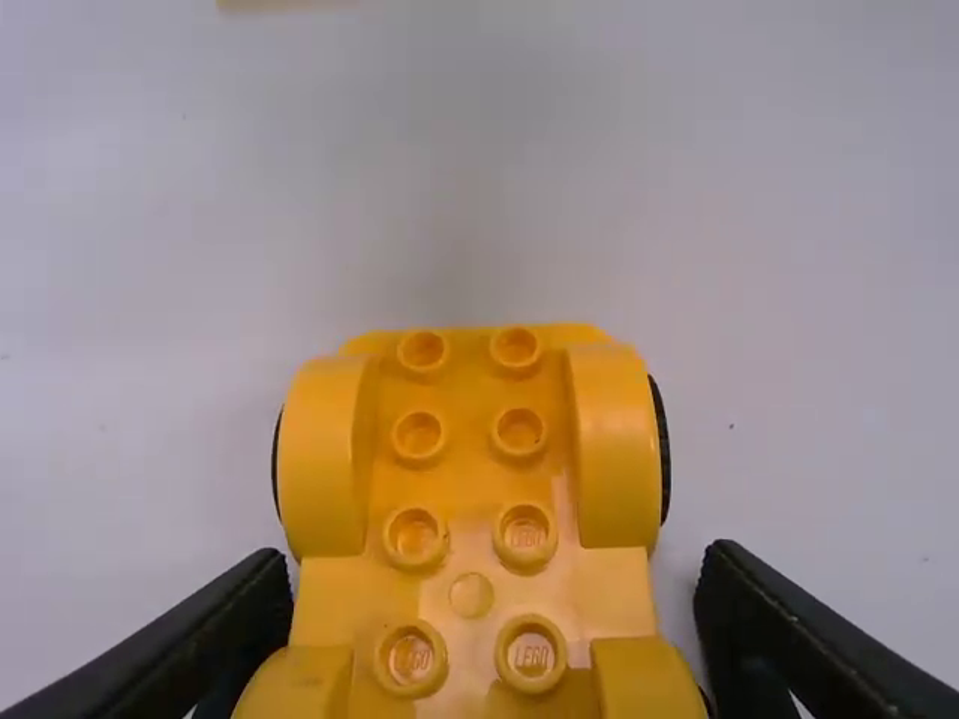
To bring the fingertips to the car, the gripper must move 0.4 cm left, 2.0 cm up and 0.6 cm back.
